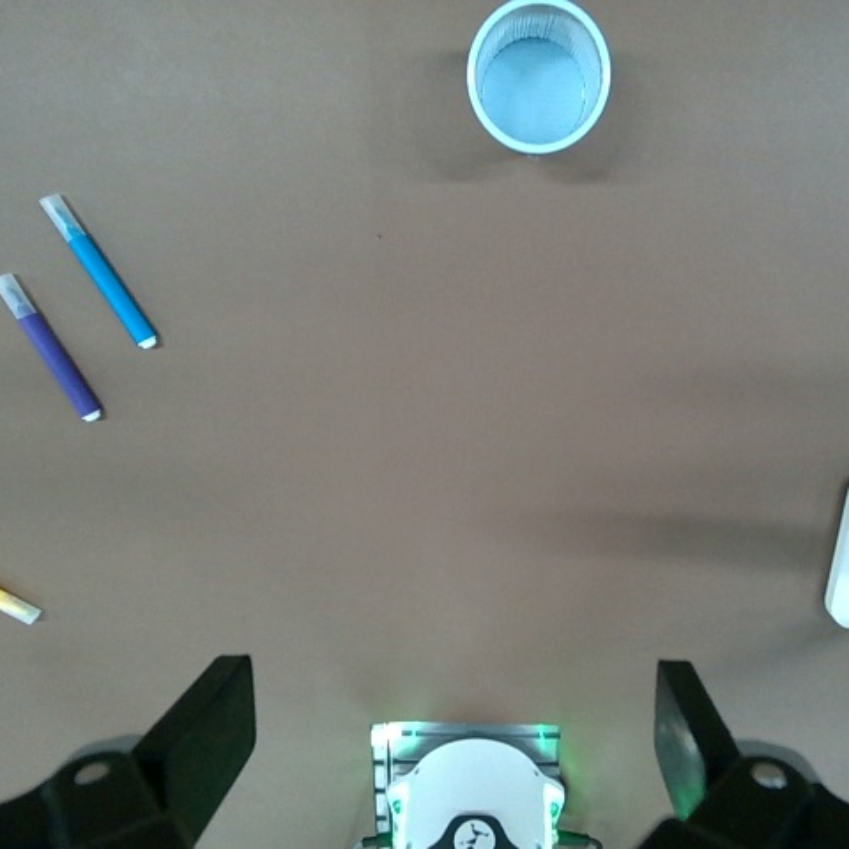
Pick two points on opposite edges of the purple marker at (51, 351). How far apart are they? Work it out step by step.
Actual size ≈ 13.4 cm
Edge pixels: (2, 277), (97, 420)
Apparent size = √((97 − 2)² + (420 − 277)²) = 172 px
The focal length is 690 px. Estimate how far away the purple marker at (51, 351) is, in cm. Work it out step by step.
Distance = focal length × actual size / apparent size = 690 × 13.4 / 172 = 53.8 cm
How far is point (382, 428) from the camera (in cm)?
60.0
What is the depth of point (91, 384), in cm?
58.5
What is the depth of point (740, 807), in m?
0.10
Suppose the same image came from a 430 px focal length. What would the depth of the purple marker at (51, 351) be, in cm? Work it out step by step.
Distance = focal length × actual size / apparent size = 430 × 13.4 / 172 = 33.5 cm
